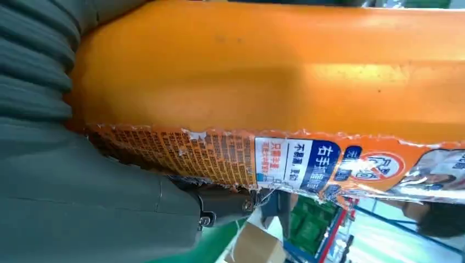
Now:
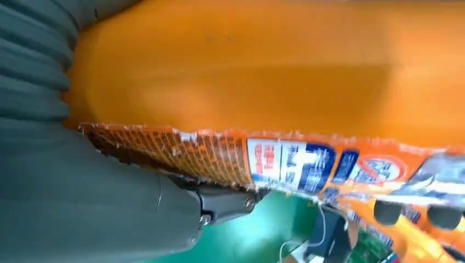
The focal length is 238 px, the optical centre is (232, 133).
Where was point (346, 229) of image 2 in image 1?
hidden
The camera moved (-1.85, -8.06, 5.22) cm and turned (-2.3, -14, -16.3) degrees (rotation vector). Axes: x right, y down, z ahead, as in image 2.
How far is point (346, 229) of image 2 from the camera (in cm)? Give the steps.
Match in image 1: hidden, so can't triangulate
Depth ≈ 64.5 cm
